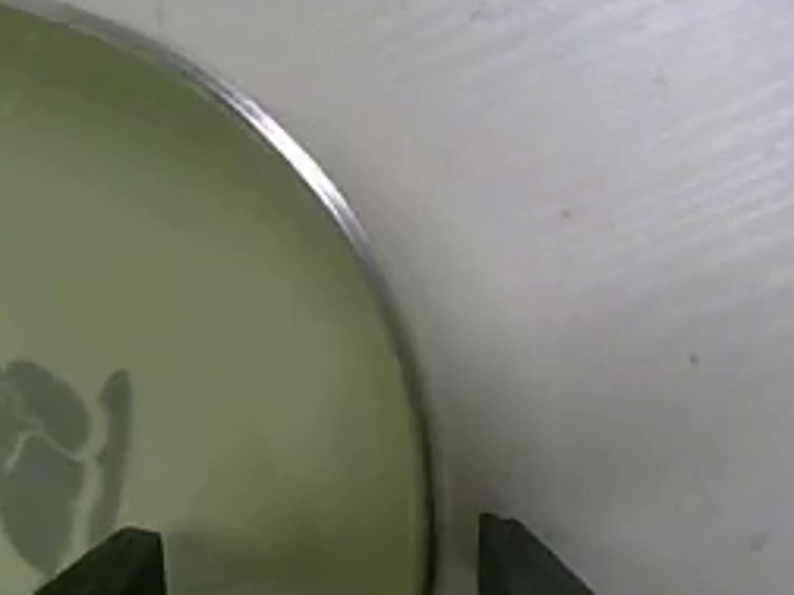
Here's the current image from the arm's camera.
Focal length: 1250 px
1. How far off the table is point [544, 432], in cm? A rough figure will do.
It's 0 centimeters up.
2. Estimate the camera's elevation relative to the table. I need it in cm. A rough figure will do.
The camera is at 14 centimeters.
